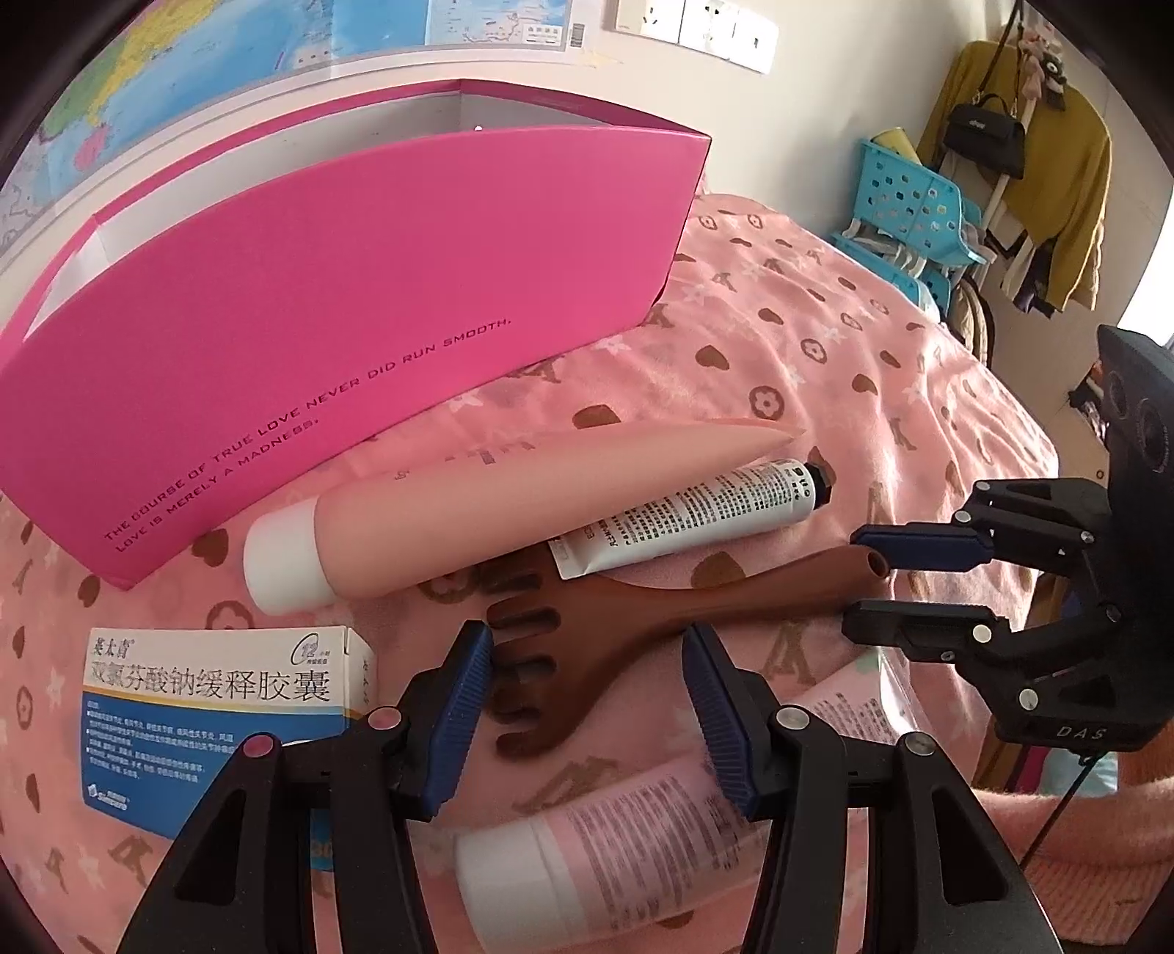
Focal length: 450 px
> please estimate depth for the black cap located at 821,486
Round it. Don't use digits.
fifteen centimetres
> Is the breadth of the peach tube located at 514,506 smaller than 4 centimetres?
yep
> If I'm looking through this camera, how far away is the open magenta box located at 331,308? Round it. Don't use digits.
eleven centimetres
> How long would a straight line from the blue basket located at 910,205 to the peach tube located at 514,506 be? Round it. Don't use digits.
eighty-nine centimetres
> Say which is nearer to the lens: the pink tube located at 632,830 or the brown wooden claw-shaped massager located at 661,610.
the pink tube
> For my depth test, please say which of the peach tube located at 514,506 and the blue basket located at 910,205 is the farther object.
the blue basket
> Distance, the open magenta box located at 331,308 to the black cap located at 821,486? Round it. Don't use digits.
seventeen centimetres
